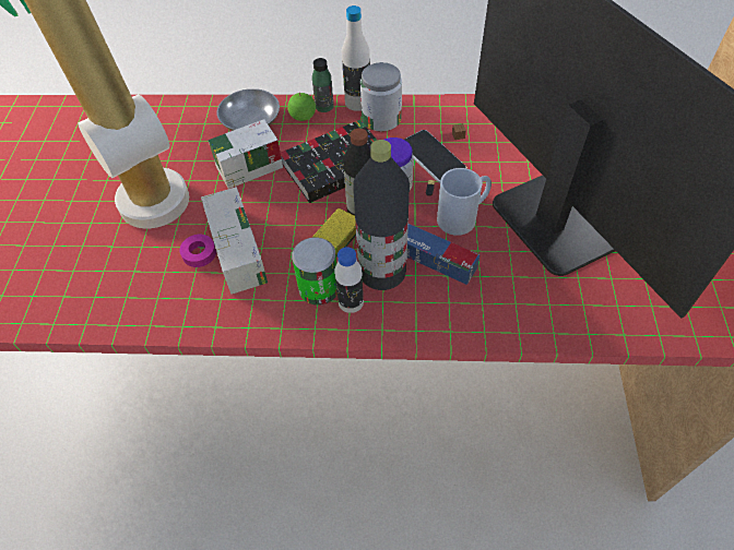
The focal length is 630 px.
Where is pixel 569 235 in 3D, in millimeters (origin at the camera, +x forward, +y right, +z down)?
(1197, 382, -75)

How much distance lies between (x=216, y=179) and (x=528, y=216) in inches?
25.19

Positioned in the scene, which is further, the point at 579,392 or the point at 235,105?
the point at 579,392

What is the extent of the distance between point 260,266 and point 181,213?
25.6cm

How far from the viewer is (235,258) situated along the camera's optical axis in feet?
3.636

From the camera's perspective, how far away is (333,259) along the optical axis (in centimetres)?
105.8

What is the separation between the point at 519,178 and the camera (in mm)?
1298

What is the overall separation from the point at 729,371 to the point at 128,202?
1252 millimetres

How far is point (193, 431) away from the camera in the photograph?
5.989 ft

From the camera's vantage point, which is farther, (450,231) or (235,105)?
(235,105)

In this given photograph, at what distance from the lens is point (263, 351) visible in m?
1.093

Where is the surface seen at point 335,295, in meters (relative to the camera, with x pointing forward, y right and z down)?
(1.134, -0.056, 0.036)

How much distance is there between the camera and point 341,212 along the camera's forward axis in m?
1.221

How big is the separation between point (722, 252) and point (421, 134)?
2.212 ft

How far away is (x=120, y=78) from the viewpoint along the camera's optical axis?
1061 millimetres

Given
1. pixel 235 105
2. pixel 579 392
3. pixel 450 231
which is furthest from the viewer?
pixel 579 392

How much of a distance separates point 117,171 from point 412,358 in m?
0.617

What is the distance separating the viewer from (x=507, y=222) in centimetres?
122.4

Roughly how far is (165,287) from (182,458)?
0.805 metres

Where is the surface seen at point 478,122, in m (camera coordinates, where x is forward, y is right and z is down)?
(1.397, 0.247, -0.337)

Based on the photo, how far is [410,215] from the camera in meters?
1.249

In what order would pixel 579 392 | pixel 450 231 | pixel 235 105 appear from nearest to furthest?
pixel 450 231
pixel 235 105
pixel 579 392
